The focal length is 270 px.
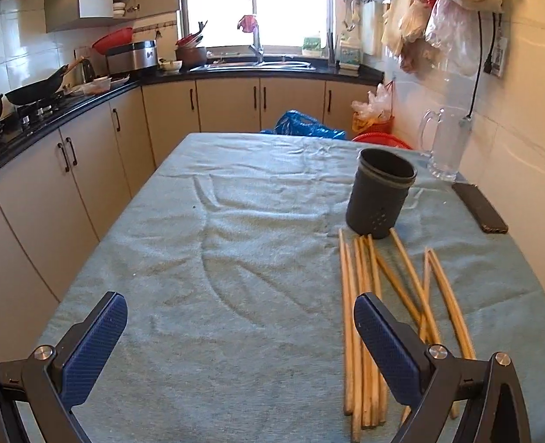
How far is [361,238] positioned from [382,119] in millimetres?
1095

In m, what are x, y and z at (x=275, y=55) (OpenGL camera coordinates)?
(0.057, 1.204, -1.682)

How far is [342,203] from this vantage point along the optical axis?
42.1cm

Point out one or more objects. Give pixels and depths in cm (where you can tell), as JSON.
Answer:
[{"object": "dark round utensil holder", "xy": [379, 192], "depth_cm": 31.1}, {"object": "blue-green tablecloth", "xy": [235, 253], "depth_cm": 31.9}, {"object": "dark phone", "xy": [481, 207]}, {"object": "glass pitcher", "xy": [446, 144]}]

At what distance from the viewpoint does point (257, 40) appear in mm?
1617

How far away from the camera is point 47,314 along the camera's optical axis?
2.354 ft

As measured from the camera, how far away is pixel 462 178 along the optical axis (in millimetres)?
535

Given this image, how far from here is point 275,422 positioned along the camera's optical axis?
6.66 inches

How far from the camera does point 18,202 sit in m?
0.580

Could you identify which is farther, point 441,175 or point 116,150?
point 116,150

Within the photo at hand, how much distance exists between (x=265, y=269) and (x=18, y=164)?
0.884 metres

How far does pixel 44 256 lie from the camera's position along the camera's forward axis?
727mm

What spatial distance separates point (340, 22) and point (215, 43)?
38.00 inches

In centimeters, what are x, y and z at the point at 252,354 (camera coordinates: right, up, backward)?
(-1.6, -11.9, -21.9)

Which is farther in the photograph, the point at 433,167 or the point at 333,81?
the point at 333,81

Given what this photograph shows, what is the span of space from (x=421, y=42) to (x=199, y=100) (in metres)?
1.221

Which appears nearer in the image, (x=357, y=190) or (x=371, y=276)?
(x=371, y=276)

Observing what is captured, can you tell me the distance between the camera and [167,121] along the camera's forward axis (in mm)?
1490
